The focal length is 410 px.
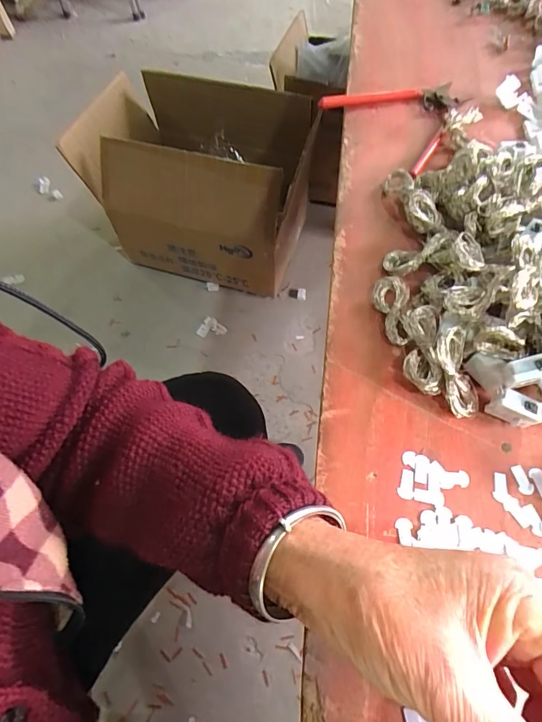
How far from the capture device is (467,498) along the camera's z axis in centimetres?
24.5

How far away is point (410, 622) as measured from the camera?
0.478ft

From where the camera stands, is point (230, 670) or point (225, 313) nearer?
point (230, 670)

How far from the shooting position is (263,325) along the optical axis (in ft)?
3.116

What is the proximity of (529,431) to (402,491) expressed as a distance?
95 mm

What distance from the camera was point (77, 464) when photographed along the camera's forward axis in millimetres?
247

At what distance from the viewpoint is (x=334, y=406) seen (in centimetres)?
27.2

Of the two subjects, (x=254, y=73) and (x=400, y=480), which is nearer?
(x=400, y=480)

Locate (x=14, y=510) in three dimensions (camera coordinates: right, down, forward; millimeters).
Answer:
(-134, 78, 212)

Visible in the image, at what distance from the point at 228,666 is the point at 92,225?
1062mm

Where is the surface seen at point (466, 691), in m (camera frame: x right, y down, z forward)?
(0.065, 0.110, 0.135)

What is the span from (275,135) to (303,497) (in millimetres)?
876

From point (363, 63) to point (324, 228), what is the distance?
0.654m

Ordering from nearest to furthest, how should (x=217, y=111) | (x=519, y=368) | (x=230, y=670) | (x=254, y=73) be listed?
(x=519, y=368) < (x=230, y=670) < (x=217, y=111) < (x=254, y=73)

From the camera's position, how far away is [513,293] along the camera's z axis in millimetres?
249

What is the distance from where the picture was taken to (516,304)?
25.2 cm

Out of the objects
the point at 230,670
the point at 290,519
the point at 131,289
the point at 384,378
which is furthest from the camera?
the point at 131,289

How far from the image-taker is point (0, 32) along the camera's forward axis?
156.0 centimetres

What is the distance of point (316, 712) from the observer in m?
0.201

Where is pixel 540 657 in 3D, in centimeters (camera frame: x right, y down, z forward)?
(9.7, 10.7, 14.6)

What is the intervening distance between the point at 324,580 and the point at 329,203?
1.082 metres

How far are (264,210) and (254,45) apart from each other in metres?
1.395

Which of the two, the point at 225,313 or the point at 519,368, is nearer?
the point at 519,368
